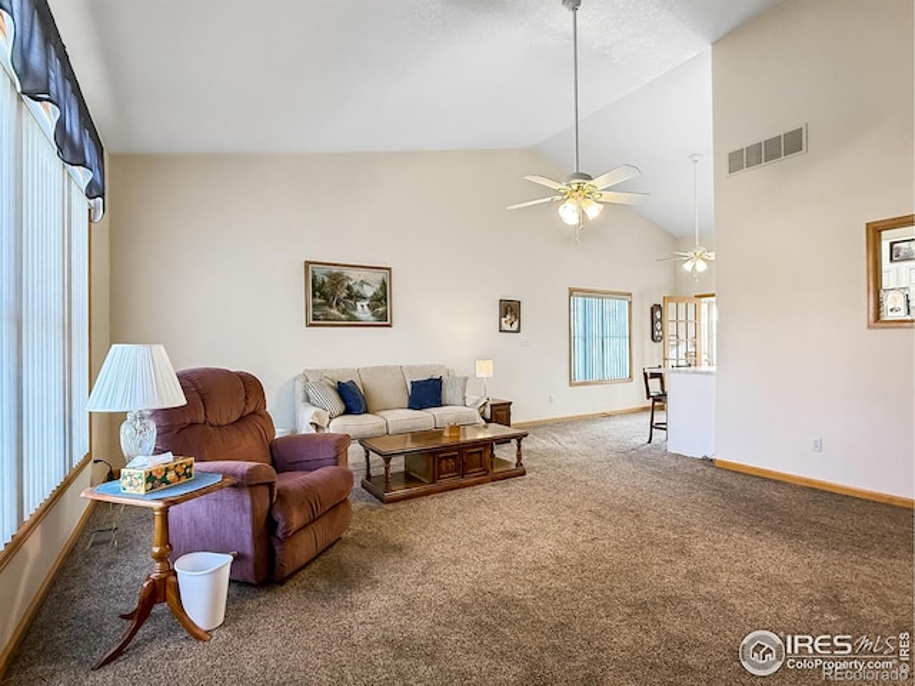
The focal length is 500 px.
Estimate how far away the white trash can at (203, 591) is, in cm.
208.6
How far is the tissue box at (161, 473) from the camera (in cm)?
202.7
